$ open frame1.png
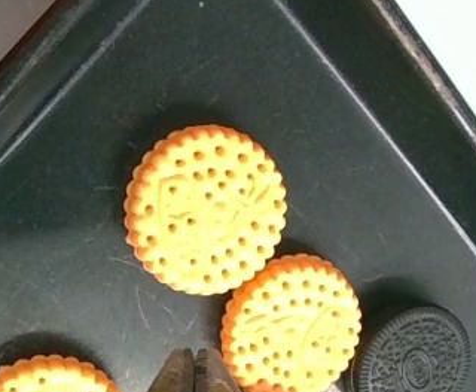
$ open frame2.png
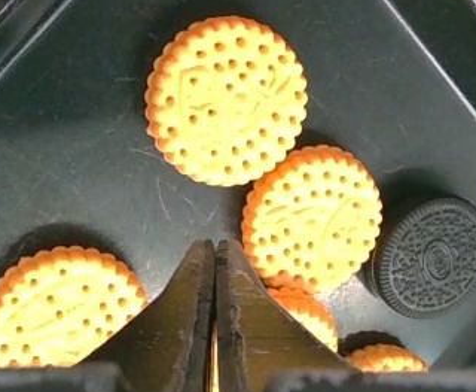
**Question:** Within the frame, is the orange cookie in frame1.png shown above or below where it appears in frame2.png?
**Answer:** below

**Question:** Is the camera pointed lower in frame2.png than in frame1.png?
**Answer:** yes

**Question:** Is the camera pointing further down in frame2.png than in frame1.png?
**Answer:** yes

